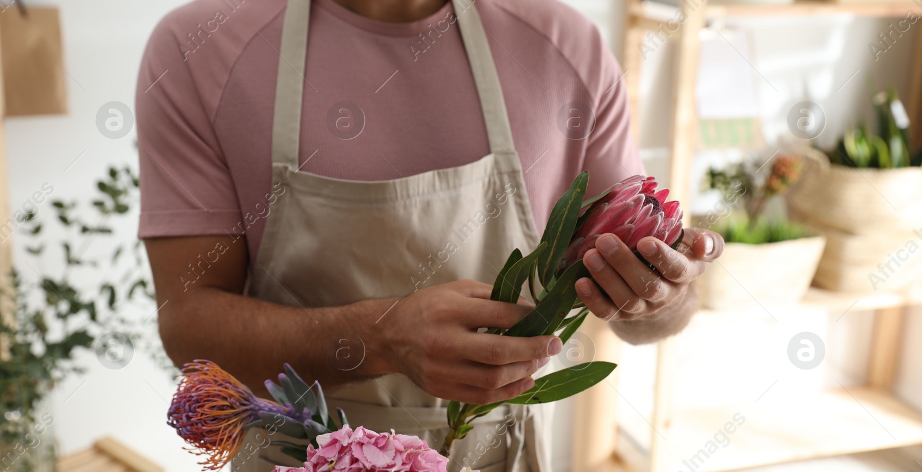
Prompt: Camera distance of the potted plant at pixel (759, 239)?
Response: approximately 166 cm

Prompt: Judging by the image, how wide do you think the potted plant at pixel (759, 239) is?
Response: approximately 23 cm

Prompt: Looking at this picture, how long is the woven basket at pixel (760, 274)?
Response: approximately 23 cm

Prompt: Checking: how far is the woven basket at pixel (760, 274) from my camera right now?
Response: approximately 164 cm

